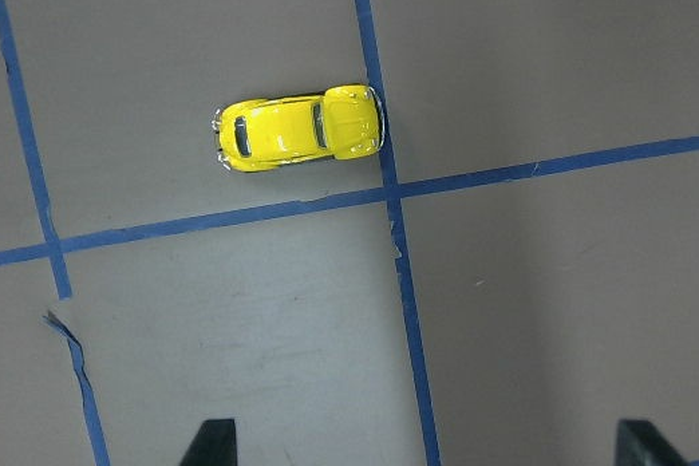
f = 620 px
Measured sideways from the fingers, the position of the car is 6cm to the left.
The end-effector-frame vertical offset from the gripper line to the car comes out to 8cm up.
Counting only the direction the gripper points, the car is ahead of the jaw tips by 24cm.
